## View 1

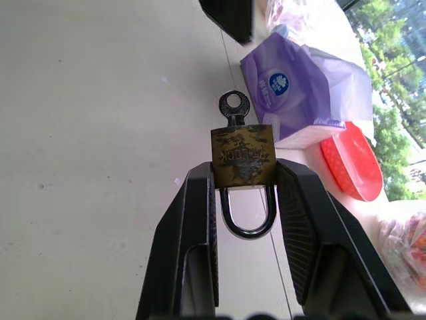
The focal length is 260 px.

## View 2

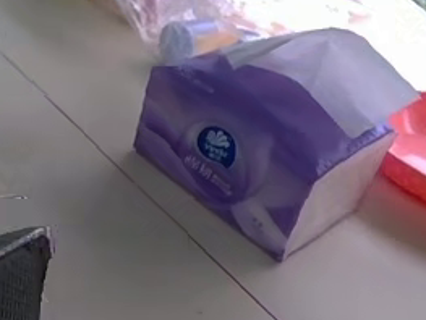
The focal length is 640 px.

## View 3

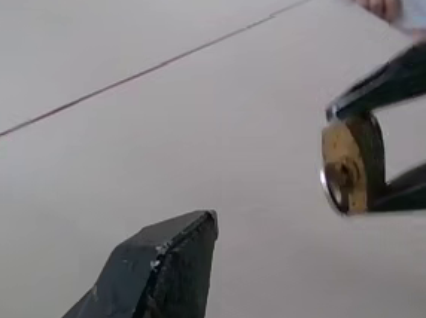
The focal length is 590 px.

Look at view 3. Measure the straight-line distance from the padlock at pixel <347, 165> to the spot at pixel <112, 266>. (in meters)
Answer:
0.084
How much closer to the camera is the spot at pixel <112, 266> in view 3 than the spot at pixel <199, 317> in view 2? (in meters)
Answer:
0.237
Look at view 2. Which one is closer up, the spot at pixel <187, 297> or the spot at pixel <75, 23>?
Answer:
spot at pixel <187, 297>
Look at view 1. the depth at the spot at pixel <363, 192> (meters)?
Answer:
0.414
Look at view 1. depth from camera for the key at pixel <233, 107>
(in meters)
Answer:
0.110
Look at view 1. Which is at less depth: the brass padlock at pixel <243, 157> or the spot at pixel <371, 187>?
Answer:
brass padlock at pixel <243, 157>
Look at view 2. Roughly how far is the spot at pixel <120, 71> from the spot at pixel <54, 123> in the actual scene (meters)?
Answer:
0.092
